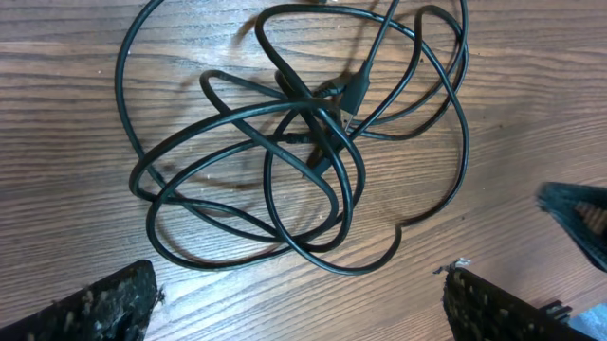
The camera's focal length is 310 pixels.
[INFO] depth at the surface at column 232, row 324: 25.7 centimeters
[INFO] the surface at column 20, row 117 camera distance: 16.5 centimeters
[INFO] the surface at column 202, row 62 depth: 19.2 centimeters
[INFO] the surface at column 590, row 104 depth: 36.4 centimeters
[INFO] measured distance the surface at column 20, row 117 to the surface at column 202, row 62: 10.1 centimeters
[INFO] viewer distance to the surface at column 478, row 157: 31.5 centimeters
